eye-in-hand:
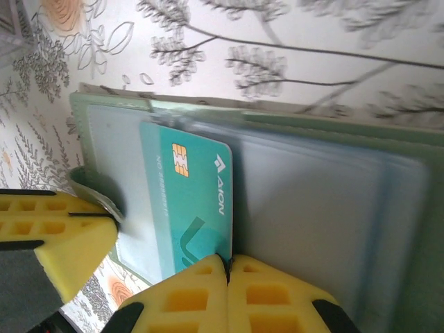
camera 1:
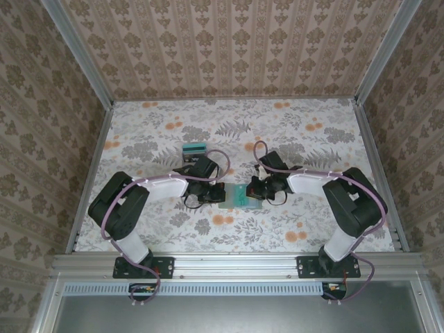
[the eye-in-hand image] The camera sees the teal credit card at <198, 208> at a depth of 9.6 centimetres.
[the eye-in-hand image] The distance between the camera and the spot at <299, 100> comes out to 7.1 centimetres.
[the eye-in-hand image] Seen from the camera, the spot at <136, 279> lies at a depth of 16.9 centimetres.
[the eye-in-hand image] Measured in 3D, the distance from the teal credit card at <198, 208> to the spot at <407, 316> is 6.5 centimetres.
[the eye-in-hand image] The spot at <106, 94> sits 12.5 centimetres from the camera.
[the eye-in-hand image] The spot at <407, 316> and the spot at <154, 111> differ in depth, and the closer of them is the spot at <407, 316>.
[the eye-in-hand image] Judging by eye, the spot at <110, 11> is 10.5 centimetres from the camera.
